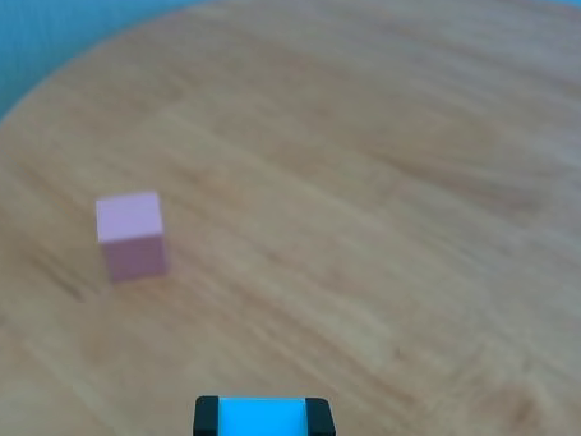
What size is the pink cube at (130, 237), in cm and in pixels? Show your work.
True span ≈ 4.1 cm
Edge pixels: (124, 194), (137, 277)
Span in pixels = √((137 - 124)² + (277 - 194)²) = 84 px
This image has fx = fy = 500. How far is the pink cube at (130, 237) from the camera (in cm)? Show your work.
Distance from the camera = focal length × true span / span in pixels = 500 × 4.1 / 84 = 24.4 cm
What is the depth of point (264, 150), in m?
0.324
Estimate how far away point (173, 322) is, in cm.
24.0
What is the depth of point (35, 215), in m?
0.287
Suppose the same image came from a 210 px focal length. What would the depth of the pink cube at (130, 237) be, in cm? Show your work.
Distance from the camera = focal length × true span / span in pixels = 210 × 4.1 / 84 = 10.2 cm
